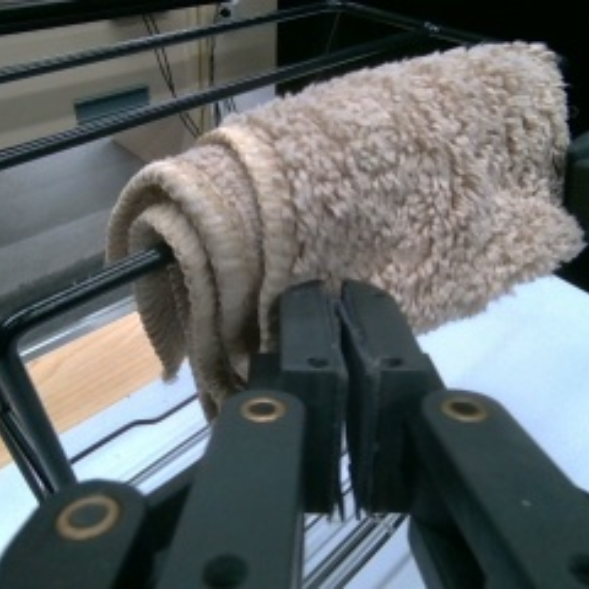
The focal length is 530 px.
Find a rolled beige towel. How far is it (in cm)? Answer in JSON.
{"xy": [371, 185], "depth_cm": 12.2}
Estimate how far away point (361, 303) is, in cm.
9.7
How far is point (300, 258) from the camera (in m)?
0.102
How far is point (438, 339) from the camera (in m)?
0.454
